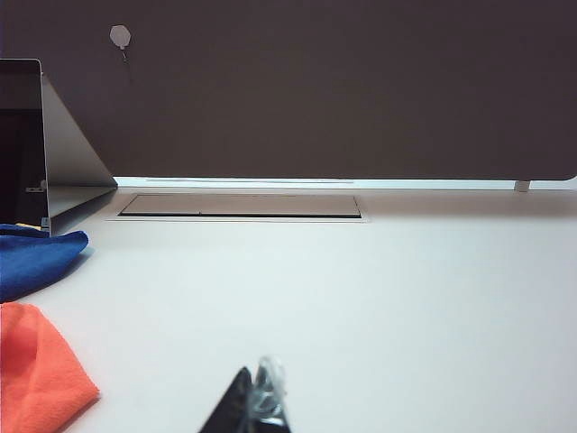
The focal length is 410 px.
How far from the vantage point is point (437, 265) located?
1.621ft

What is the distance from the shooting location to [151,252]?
51.8 centimetres

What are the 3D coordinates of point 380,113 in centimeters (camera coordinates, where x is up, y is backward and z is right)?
(17.2, -69.2, 14.7)

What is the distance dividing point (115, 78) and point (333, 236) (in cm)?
43.6

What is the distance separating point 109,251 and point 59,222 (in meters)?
0.140

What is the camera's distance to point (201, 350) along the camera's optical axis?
13.93 inches

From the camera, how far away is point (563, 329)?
1.265ft

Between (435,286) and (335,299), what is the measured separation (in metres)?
0.116

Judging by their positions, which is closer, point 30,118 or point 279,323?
point 279,323

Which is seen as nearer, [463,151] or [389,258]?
[389,258]

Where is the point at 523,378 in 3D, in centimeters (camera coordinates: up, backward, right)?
(-13.0, -32.9, 18.3)

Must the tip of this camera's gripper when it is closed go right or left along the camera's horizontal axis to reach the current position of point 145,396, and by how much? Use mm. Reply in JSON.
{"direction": "left", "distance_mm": 102}

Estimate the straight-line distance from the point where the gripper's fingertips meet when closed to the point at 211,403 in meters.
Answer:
0.236

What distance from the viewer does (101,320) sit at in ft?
1.283

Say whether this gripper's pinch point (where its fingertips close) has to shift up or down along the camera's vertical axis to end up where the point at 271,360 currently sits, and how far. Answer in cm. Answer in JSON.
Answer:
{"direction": "down", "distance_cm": 8.4}

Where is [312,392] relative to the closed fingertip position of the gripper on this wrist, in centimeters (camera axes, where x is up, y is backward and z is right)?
(-9.8, -21.7, 2.3)

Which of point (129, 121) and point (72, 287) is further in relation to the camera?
point (129, 121)

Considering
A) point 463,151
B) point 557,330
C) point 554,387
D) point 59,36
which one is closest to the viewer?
point 554,387

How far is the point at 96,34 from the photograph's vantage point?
2.096 ft

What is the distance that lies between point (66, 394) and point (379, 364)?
237mm

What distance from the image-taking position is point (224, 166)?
0.730m

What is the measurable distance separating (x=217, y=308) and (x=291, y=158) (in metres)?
0.375

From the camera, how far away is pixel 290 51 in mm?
651

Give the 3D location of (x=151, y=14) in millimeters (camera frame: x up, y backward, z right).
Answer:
(305, -628, -216)

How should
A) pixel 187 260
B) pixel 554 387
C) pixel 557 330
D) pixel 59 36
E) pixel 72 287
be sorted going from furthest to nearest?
pixel 59 36
pixel 187 260
pixel 72 287
pixel 557 330
pixel 554 387

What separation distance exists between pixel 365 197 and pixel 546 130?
12.92 inches

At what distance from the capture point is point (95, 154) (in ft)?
2.180
